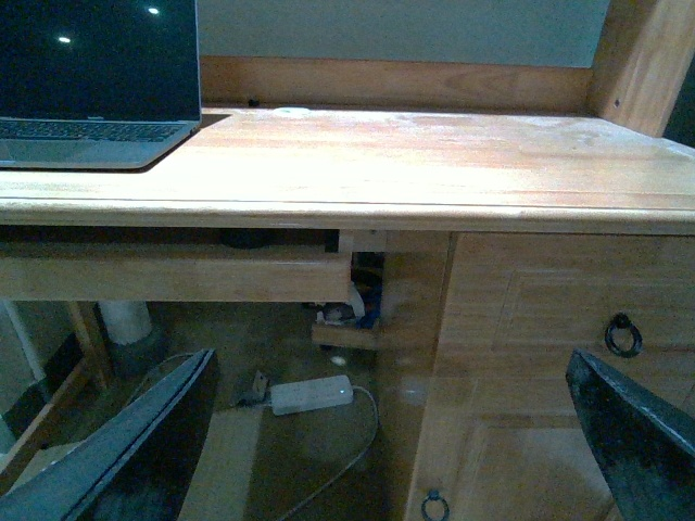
Need depth of point (x=589, y=81) from the camera. Roughly is fine.
81 cm
Give me the range from the camera to point (x=25, y=294). Roughly is fine.
39 cm
Point (x=581, y=373) vs point (x=513, y=277), which is nearer the lens?
point (x=581, y=373)
Tell me how far into the scene point (x=502, y=179) sits, measured from the camera. Roughly is fine.
46 cm
Looking at this photo, what's the depth of point (x=2, y=166)? Roughly is fine.
43 cm
How long would a straight line from point (x=502, y=179) to point (x=581, y=373) be? Roughly is fine.
40 cm
Point (x=2, y=178) is how far from the camera? Roughly is fine.
41 cm
